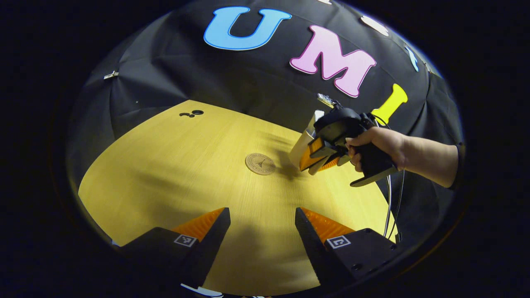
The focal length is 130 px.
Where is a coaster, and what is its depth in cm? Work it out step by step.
Position in the image: (260, 164)
Opposite edges: (245, 158), (275, 170)
Size in pixels = √((275 - 245)² + (170 - 158)²) = 32 px
Actual size ≈ 9.6 cm
Depth = focal length × actual size / size in pixels = 130 × 9.6 / 32 = 39.0 cm
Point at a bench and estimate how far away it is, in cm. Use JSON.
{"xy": [174, 165], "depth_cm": 26.7}
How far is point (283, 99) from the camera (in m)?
0.520
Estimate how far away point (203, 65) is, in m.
0.385
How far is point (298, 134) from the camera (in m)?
0.633
